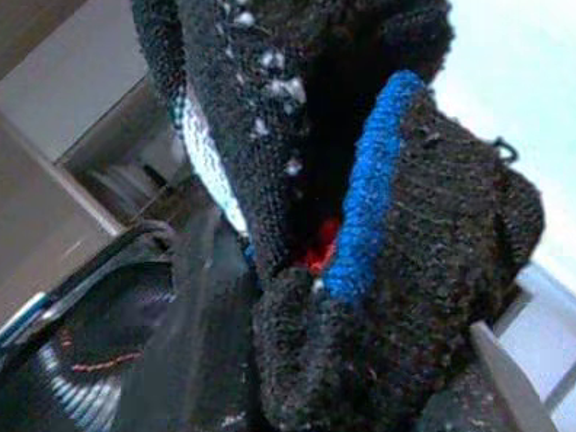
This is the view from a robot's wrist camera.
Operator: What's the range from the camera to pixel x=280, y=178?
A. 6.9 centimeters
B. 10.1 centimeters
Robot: A.
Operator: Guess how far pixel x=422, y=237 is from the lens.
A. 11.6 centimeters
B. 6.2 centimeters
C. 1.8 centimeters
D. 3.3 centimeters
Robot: B.
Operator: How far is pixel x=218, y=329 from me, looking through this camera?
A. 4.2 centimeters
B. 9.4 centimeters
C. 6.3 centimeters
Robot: C.
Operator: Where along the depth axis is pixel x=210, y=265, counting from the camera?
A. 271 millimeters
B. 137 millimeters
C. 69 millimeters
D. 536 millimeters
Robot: C.
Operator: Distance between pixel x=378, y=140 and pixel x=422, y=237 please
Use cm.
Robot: 1.2 centimeters
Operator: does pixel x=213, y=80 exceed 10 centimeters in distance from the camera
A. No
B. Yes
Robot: A.
